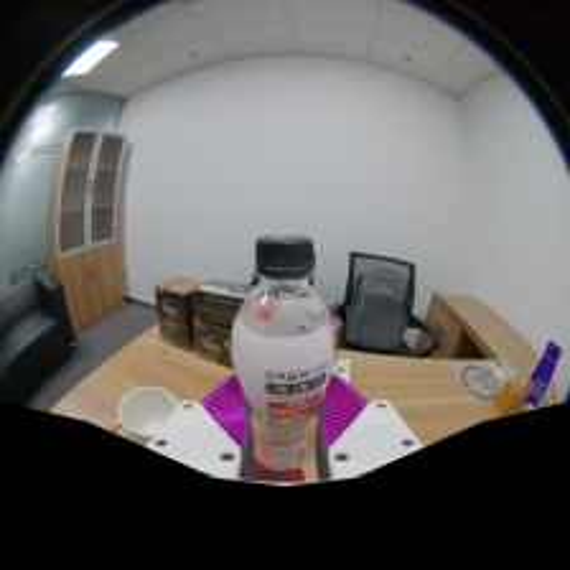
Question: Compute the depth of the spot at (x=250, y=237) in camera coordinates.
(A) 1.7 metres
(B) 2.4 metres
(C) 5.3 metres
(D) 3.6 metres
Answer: A

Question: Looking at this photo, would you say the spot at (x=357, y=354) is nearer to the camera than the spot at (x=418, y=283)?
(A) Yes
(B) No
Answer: A

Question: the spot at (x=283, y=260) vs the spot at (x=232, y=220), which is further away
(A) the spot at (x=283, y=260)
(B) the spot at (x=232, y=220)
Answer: B

